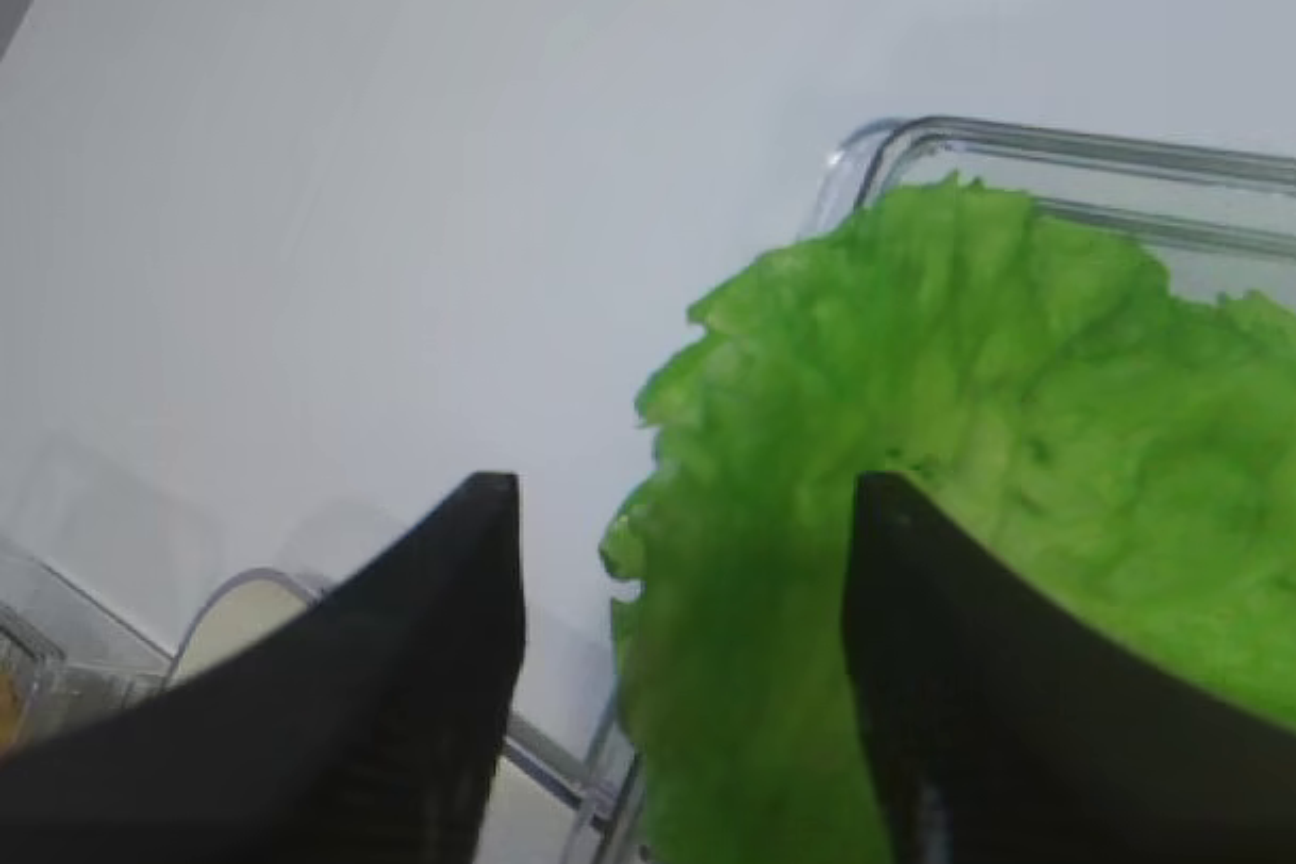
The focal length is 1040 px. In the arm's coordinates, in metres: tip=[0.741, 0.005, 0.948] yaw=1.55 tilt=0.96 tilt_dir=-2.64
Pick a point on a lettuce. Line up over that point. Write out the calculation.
Lettuce: pixel (1152, 447)
Going straight down, the gripper lands at: (717, 559)
Gap right in the picture ≈ 0.042 m
Gap up in the picture ≈ 0.021 m
Picture right, in the arm's axes = (cos(yaw), sin(yaw)) = (cos(1.55), sin(1.55)) = (0.021, 1.000)
Picture up, in the arm's axes = (-sin(yaw), cos(yaw)) = (-1.000, 0.021)
Move = gap right × picture right + gap up × picture up = 0.042 × (0.021, 1.000) + 0.021 × (-1.000, 0.021) = (-0.020, 0.042) m
Goal = tip + move = (0.741, 0.005) + (-0.020, 0.042) = (0.721, 0.047) m
Distance to move = √((-0.020)² + 0.042²) = 0.047 m
Lined up before moving (within 0.02 m)? 0.047 ≥ 0.02, so no
